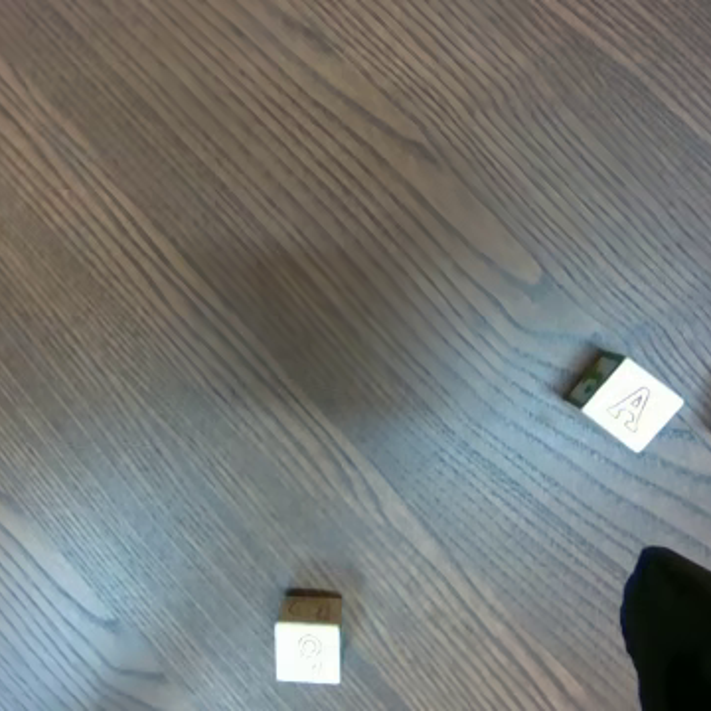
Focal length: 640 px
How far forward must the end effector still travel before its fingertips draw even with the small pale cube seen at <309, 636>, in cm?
14.3 centimeters
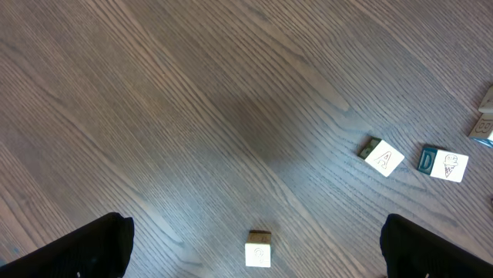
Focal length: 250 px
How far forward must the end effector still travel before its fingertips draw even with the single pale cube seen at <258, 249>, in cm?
14.3 centimeters
